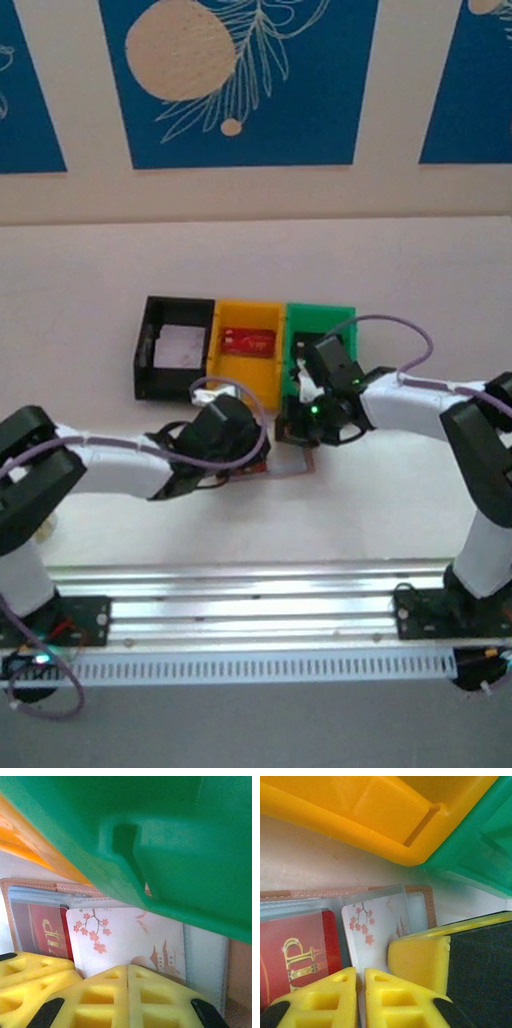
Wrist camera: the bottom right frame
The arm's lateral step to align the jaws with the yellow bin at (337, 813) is 0.8 cm to the left.
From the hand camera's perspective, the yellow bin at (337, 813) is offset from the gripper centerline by 6.9 cm up.
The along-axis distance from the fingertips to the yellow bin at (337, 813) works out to 0.5 cm.
